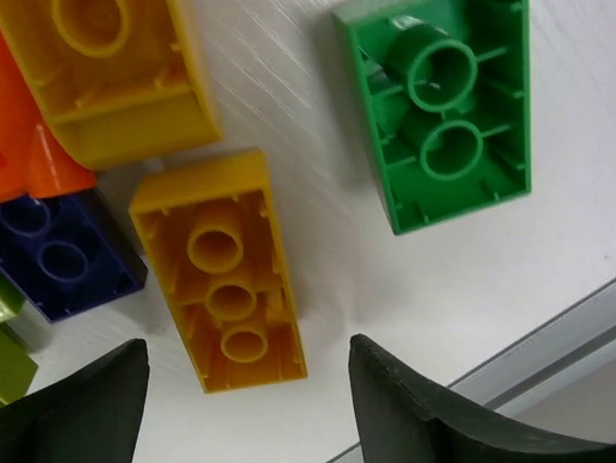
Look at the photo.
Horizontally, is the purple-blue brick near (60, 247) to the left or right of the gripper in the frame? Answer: Left
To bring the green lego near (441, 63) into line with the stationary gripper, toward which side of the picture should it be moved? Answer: Left
